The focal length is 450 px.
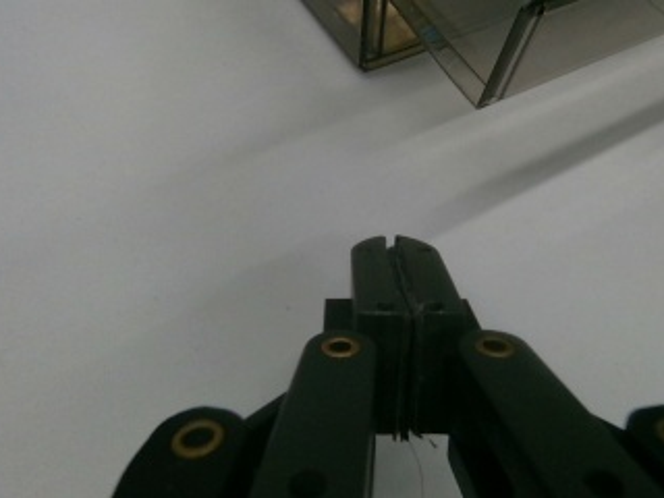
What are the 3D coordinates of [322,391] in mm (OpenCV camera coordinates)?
(-1, 20, 63)

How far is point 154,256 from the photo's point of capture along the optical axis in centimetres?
13.9

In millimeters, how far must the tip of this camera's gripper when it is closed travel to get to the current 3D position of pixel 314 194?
49

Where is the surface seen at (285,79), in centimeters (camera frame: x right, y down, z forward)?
(-1.8, -6.6, 17.5)

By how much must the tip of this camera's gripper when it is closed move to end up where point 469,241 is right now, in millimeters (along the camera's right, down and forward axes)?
(31, -10, 29)

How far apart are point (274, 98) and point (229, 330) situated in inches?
3.57

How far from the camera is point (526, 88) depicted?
0.123 metres

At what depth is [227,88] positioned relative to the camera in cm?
17.3

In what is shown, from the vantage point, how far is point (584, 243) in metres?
0.142

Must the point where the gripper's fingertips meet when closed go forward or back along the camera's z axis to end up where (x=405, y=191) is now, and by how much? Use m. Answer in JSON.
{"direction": "forward", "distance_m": 0.038}

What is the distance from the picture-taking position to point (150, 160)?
156 mm

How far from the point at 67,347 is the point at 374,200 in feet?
0.328

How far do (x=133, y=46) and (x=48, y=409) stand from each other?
14.0 cm

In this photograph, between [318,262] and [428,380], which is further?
[318,262]

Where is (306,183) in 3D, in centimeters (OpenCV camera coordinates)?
(-0.9, -2.2, 15.2)

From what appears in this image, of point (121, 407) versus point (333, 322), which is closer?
point (333, 322)

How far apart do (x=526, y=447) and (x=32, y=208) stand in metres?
0.157

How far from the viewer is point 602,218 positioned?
14.6 cm

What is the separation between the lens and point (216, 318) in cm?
12.9

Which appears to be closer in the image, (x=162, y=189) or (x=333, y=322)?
(x=333, y=322)

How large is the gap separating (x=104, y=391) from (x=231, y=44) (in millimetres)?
139

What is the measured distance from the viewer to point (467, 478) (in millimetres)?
70

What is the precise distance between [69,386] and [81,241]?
4.5 cm

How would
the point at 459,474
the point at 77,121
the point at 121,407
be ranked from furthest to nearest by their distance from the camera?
1. the point at 77,121
2. the point at 121,407
3. the point at 459,474

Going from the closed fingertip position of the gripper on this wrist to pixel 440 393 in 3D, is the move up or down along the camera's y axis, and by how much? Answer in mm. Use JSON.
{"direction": "down", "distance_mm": 18}

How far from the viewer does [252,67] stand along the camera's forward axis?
0.178 metres

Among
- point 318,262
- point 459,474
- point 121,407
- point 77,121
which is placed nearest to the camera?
point 459,474
